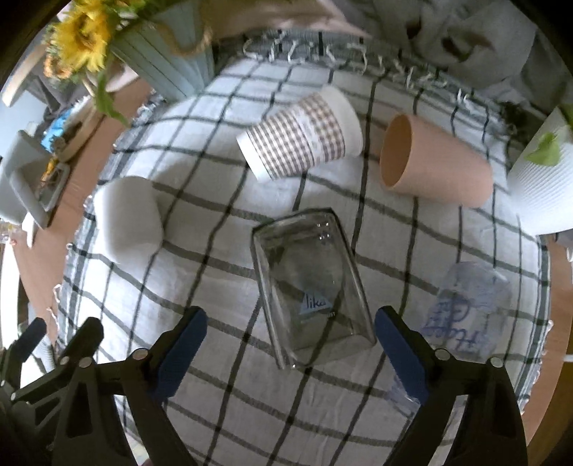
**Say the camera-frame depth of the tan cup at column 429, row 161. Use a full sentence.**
The distance between the camera and the tan cup at column 429, row 161 comes out to 13 centimeters.

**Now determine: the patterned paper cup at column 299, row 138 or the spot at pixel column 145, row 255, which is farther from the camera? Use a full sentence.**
Of the patterned paper cup at column 299, row 138 and the spot at pixel column 145, row 255, the more distant from the viewpoint is the spot at pixel column 145, row 255.

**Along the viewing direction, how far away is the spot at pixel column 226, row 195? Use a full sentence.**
The spot at pixel column 226, row 195 lies at roughly 20 centimeters from the camera.

